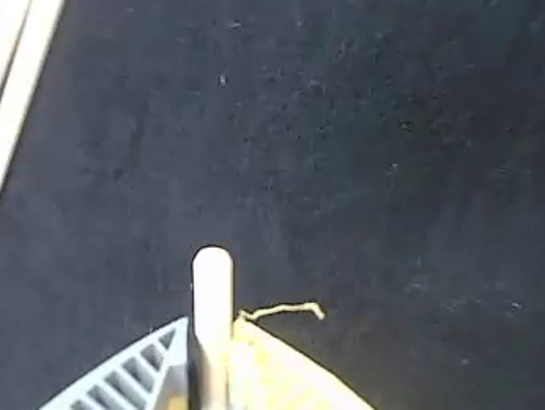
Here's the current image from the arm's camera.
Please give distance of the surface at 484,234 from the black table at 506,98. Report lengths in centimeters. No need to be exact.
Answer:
4 centimetres
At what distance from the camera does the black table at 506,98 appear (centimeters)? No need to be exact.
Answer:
18 centimetres
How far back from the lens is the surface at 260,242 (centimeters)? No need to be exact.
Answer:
19 centimetres
